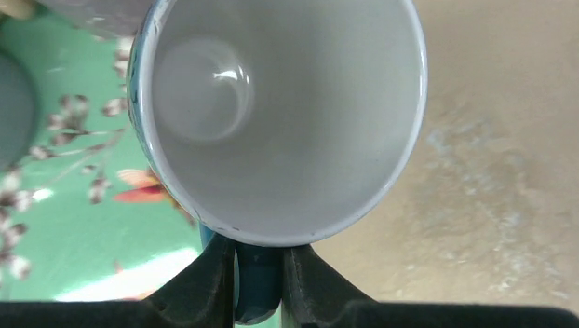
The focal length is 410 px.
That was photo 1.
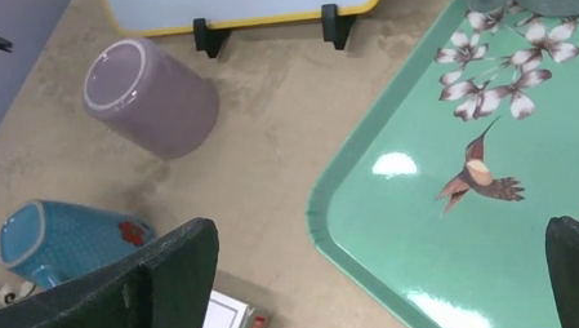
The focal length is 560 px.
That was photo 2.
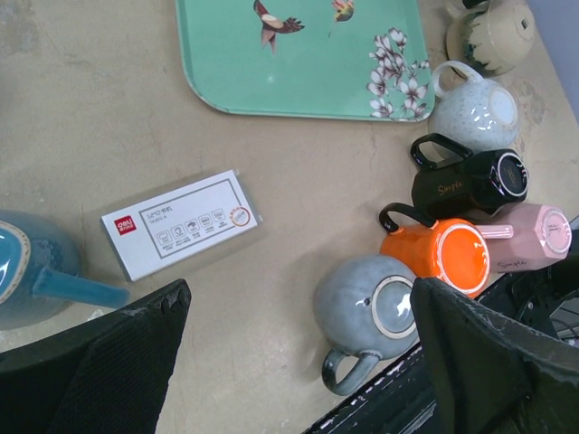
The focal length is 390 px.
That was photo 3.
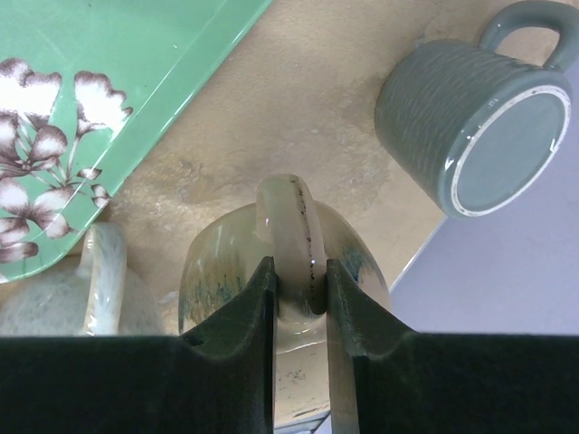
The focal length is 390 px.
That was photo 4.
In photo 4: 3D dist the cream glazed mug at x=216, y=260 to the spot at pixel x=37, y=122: 12 centimetres
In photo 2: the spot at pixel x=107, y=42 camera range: 70 centimetres
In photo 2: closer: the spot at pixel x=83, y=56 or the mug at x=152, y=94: The mug at x=152, y=94
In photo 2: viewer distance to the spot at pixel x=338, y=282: 42 centimetres
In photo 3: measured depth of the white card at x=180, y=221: 33 centimetres
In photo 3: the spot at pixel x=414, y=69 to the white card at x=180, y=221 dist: 36 centimetres
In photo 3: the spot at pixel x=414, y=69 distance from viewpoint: 50 centimetres
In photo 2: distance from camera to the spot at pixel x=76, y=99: 69 centimetres
